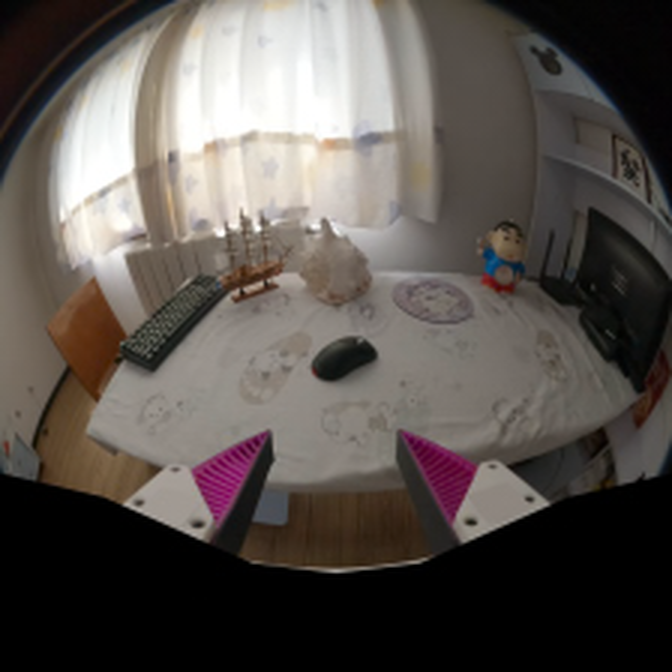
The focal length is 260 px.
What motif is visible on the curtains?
Stars

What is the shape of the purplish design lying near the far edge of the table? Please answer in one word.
Oval

Need depth of the table seen at (451, 391) from the camera. Use cm. Roughly is fine.
43 centimetres

Depth of the surface at (337, 457) from the viewer? Use cm. Roughly is fine.
34 centimetres

How much distance separates the camera from the surface at (265, 415)? Use cm. Roughly is fine.
39 centimetres

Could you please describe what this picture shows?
A wide-angle view shows a two-fingered gripper before a cloth-covered table in a bright room, with several objects such as a computer mouse, a keyboard, a model ship and a large shell on it.

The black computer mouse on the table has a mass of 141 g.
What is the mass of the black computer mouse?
The black computer mouse has a mass of 141 g.

Compute the norm of the vector from the surface at (337, 457) to the table seen at (451, 391). Use cm. Roughly is fine.
23 centimetres

